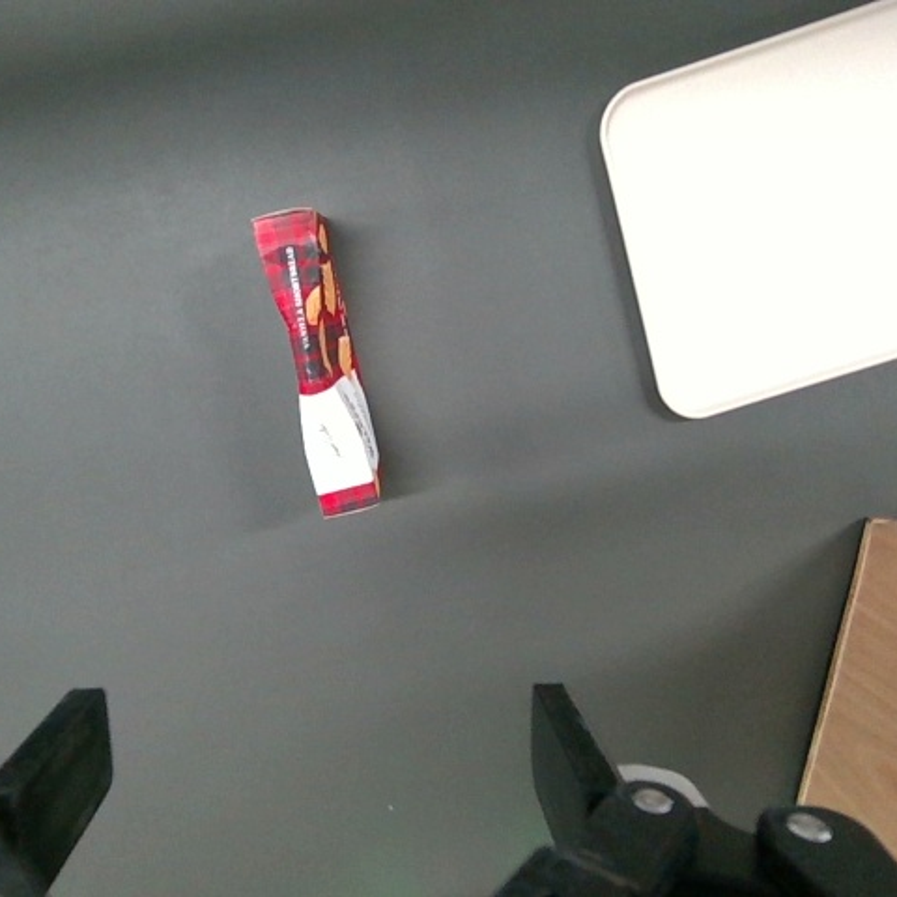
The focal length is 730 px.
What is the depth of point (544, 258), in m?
0.571
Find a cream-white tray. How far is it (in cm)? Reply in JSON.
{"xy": [811, 208], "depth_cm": 56.2}
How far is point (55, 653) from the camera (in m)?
0.639
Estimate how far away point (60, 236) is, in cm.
56.3
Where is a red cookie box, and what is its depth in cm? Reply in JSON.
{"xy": [318, 357], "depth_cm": 50.2}
